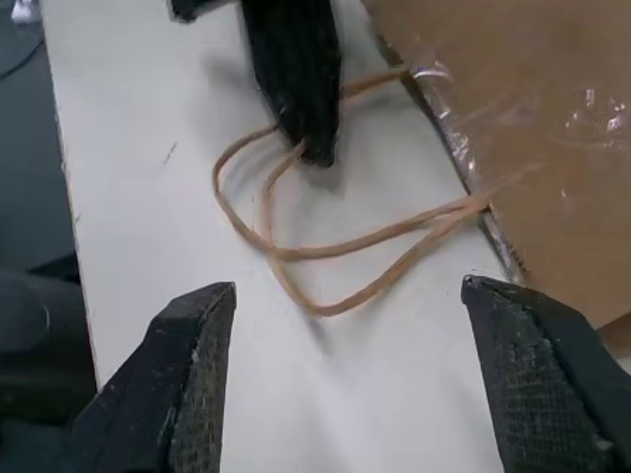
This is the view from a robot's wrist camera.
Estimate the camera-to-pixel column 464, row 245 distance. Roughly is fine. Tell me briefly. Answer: Close to 20 cm.
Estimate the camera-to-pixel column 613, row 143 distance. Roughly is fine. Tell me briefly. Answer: Close to 17 cm.
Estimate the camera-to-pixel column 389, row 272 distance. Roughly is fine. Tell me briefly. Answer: Close to 20 cm.
